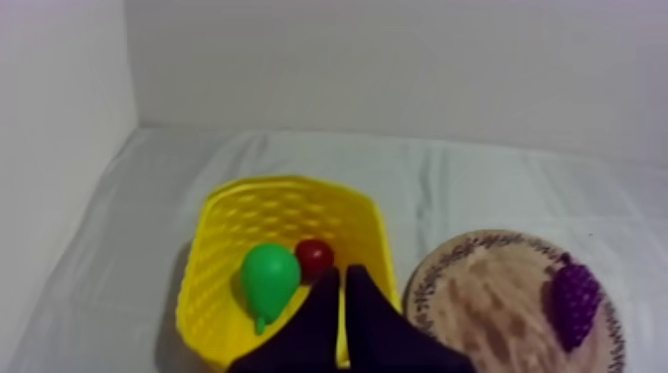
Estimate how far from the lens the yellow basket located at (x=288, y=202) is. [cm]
Its depth is about 44.9 cm.

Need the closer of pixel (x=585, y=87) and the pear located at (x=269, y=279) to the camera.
the pear located at (x=269, y=279)

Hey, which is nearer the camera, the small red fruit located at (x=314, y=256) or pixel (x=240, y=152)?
The small red fruit located at (x=314, y=256).

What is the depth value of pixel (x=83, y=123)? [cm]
Somewhere near 50.6 cm.

